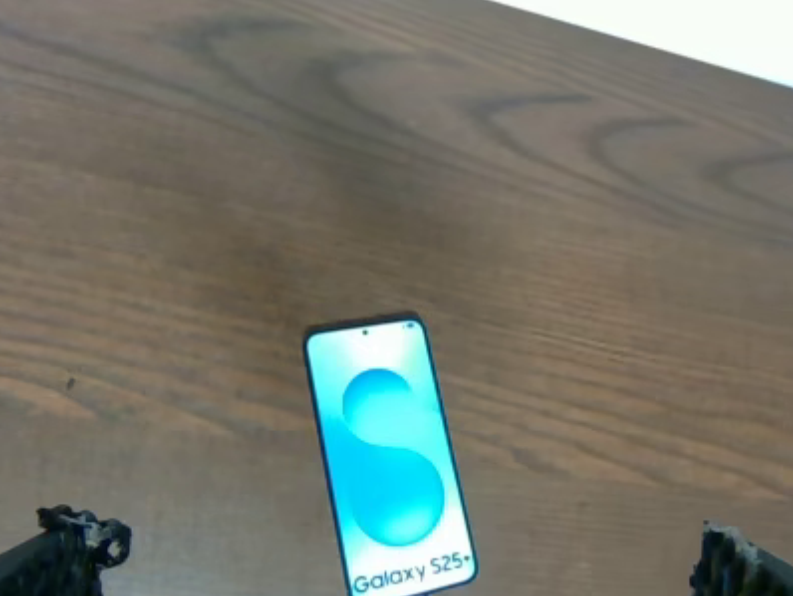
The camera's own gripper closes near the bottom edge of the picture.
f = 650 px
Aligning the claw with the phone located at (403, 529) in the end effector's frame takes 0.1 centimeters to the left and 18.3 centimeters down.
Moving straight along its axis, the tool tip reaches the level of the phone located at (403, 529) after 21.2 centimeters.
